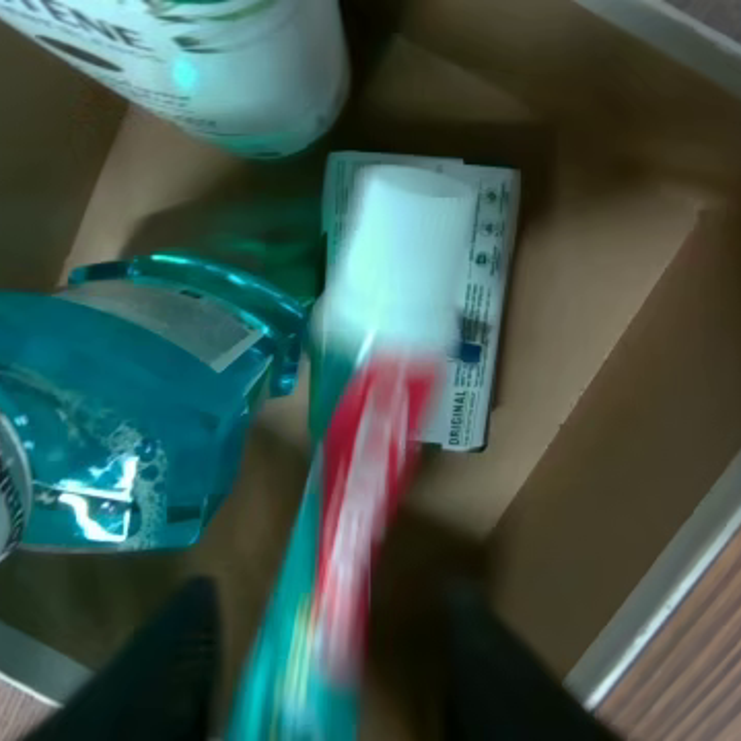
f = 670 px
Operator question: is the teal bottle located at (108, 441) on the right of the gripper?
No.
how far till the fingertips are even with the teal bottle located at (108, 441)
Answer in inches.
Roughly 0.7 in.
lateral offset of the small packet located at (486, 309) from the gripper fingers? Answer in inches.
Right 1.8 in.
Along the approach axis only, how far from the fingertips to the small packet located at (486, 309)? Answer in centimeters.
Roughly 11.4 cm.
